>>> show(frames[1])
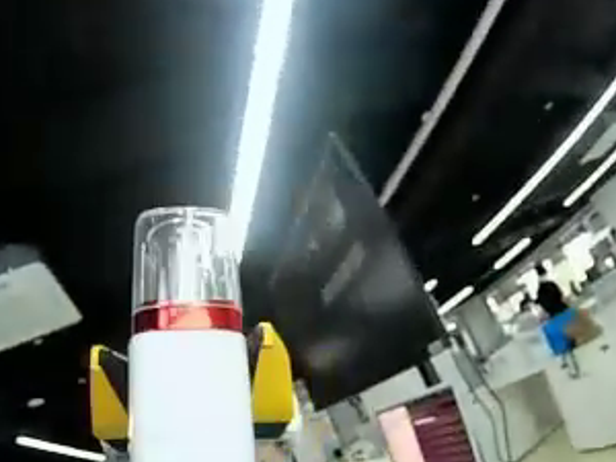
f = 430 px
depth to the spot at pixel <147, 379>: 0.114 m
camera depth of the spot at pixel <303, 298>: 0.940 m
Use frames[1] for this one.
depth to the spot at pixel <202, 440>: 0.107 m
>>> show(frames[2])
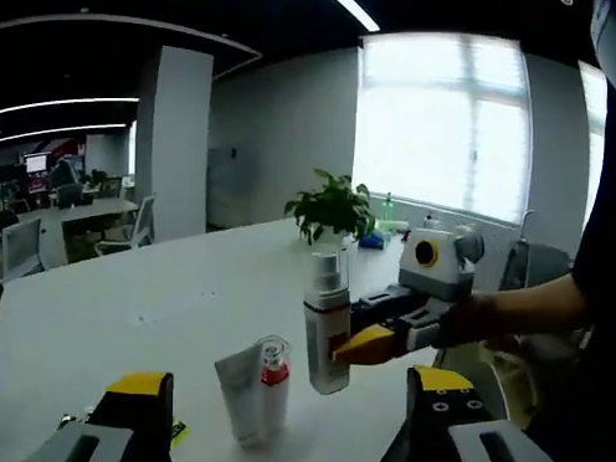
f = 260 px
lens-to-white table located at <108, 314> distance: 0.514 m
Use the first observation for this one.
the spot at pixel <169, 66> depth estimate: 2.061 m
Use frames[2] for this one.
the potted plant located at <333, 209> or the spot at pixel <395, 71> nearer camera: The potted plant located at <333, 209>
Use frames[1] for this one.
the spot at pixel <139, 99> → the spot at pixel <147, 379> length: 2.296 m
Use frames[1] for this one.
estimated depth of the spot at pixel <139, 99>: 2.117 m
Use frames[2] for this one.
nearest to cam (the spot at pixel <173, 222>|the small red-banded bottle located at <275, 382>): The small red-banded bottle located at <275, 382>
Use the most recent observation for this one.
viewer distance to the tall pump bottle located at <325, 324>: 0.172 m
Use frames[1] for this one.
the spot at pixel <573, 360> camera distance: 2.421 m
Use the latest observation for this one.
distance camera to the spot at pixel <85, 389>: 0.277 m
